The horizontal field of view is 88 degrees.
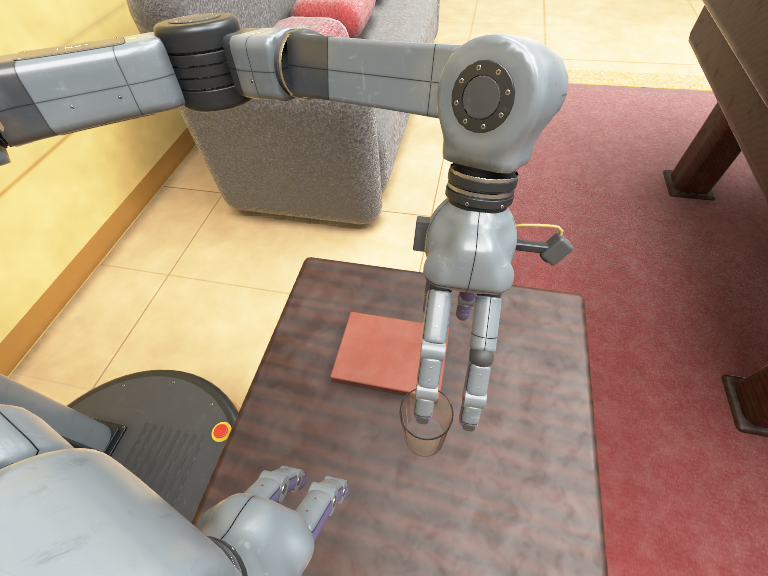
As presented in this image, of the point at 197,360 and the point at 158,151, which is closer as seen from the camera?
the point at 197,360

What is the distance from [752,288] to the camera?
140.2 cm

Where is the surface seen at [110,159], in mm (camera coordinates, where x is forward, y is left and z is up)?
(1639, 1130, 531)

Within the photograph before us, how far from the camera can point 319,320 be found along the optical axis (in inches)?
29.00

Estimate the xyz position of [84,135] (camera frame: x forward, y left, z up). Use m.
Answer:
(1.515, 1.144, 0.583)

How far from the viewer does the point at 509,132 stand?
28.6 cm

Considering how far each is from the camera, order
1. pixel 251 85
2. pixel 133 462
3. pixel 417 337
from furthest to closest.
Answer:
pixel 133 462 > pixel 417 337 > pixel 251 85

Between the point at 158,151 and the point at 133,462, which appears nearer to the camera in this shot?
the point at 133,462

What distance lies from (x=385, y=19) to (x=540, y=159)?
3.451 feet

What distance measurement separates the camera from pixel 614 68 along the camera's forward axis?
2370 millimetres

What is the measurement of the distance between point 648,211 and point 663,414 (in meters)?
0.885

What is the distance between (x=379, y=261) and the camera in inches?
62.69

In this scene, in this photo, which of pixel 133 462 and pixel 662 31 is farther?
pixel 662 31

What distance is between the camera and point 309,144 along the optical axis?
137.2cm

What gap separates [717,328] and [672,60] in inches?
76.74

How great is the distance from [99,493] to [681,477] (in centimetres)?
137.1

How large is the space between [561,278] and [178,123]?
1.930m

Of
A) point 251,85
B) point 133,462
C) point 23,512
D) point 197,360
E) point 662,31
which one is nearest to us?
point 23,512

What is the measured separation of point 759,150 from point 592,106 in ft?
4.451

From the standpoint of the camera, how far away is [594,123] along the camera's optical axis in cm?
202.8

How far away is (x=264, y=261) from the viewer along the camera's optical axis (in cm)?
162.6

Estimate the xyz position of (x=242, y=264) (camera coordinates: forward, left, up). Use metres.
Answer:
(1.623, 0.579, 0.096)

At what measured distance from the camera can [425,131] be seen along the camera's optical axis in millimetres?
2099
